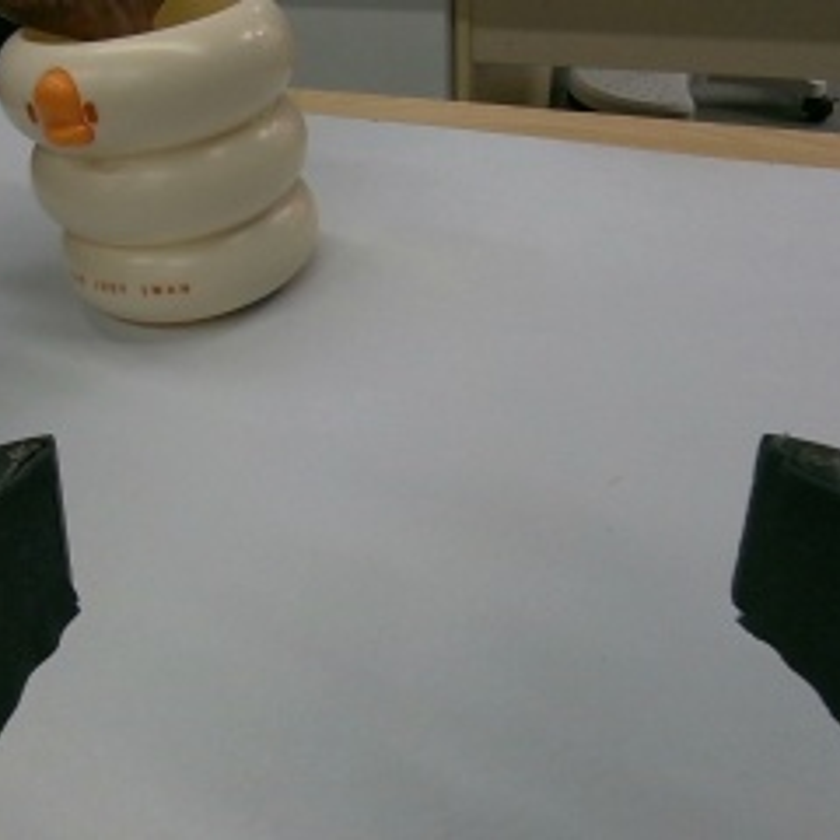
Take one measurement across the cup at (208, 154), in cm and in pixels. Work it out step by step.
True span: about 9.5 cm
Edges: (37, 190), (305, 135)
Apparent span = sqrt((305 - 37)^2 + (190 - 135)^2) = 274 px
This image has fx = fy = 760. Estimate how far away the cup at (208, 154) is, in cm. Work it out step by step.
Distance = focal length * true span / apparent span = 760 * 9.5 / 274 = 26.4 cm
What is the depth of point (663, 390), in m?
0.232
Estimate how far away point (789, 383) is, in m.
0.229
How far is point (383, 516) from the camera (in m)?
0.206
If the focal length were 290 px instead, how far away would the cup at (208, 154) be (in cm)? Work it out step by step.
Distance = focal length * true span / apparent span = 290 * 9.5 / 274 = 10.1 cm
